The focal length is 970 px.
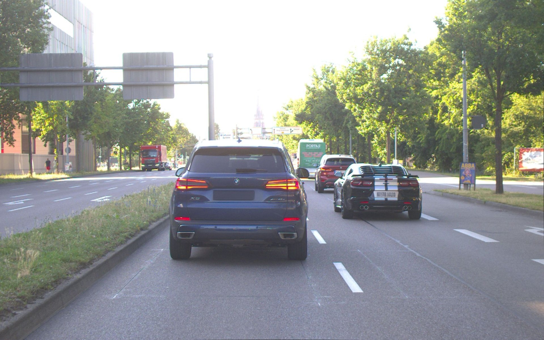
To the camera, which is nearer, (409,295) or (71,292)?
(71,292)

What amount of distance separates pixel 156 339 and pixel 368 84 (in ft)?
184

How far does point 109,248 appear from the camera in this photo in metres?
13.5

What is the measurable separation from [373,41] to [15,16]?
23348 millimetres

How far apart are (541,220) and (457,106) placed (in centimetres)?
5461

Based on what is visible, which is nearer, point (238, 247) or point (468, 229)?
point (238, 247)

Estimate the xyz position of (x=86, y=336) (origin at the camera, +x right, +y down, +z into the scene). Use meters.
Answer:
(-1.55, 1.43, 8.23)

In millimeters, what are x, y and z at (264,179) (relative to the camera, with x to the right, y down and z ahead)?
(-70, 164, 12662)

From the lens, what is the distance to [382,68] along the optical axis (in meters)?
61.6

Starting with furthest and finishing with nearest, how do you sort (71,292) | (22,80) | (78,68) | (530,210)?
(22,80)
(78,68)
(530,210)
(71,292)

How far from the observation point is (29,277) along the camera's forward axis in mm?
10202

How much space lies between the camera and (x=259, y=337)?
8.24 meters

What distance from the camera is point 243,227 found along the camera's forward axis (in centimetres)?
1269

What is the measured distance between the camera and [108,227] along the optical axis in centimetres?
1667

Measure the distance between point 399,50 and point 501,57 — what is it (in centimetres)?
3032

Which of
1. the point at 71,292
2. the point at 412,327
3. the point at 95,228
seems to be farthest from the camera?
the point at 95,228

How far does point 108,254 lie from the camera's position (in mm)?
12626

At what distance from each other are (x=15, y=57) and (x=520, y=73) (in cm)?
4007

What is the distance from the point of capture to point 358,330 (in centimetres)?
863

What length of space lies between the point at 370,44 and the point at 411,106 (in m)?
5.47

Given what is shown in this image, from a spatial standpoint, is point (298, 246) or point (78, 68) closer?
point (298, 246)

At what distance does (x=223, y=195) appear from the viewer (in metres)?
12.6

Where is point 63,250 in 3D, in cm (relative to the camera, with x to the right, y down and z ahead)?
(-275, 111, 1288)
